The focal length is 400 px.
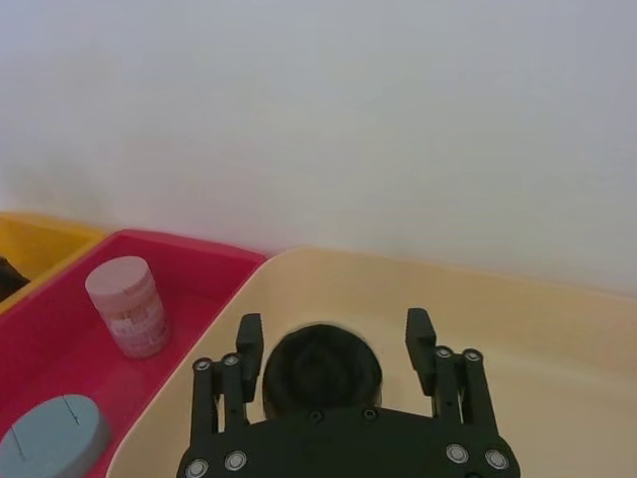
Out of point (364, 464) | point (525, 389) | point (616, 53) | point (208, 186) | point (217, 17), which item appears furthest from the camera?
point (208, 186)

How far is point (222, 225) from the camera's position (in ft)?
1.264

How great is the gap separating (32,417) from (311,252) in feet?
0.723

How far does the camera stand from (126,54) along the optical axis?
1.037ft

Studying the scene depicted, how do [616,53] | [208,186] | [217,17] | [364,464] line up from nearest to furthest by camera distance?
1. [364,464]
2. [616,53]
3. [217,17]
4. [208,186]

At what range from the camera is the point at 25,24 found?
32.9cm

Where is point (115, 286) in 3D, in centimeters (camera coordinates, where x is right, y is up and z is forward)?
(-16.1, -3.7, 31.5)

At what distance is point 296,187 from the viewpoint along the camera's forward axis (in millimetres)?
338

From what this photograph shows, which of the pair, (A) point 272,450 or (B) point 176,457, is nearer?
(A) point 272,450

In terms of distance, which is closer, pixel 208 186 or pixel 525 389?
pixel 525 389

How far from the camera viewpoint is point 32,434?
0.212m

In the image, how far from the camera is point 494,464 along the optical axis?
3.88 inches

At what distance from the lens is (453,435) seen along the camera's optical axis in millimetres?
106

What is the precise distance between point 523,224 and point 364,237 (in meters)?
0.124

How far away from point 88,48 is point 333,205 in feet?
0.783

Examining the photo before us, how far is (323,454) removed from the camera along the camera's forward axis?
103mm

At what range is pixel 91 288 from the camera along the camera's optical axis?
314 millimetres

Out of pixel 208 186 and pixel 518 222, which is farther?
pixel 208 186

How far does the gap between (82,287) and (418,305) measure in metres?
0.307

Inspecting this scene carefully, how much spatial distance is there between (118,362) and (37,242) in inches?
7.63

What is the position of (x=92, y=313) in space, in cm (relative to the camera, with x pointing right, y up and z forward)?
(-21.8, -7.2, 38.1)

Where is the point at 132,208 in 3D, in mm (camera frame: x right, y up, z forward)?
(-193, 32, 411)

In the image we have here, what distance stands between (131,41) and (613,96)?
1.100 ft
